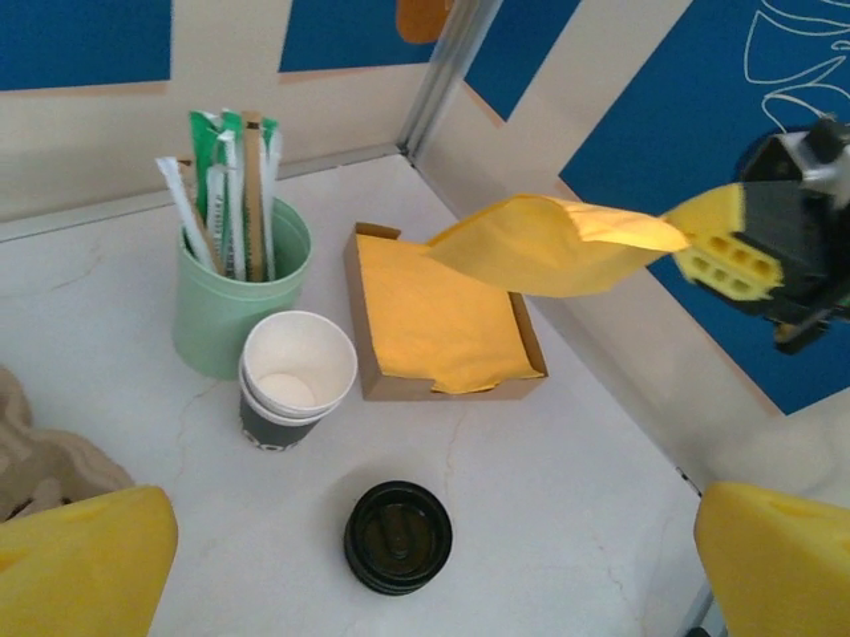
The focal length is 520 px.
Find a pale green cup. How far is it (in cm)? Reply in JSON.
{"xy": [219, 308], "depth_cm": 41.5}
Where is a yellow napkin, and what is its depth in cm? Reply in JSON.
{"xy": [444, 325], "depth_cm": 60.3}
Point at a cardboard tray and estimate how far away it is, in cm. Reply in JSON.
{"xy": [379, 388], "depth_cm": 53.5}
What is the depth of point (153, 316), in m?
0.515
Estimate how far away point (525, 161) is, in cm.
75.6
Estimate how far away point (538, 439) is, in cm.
61.6
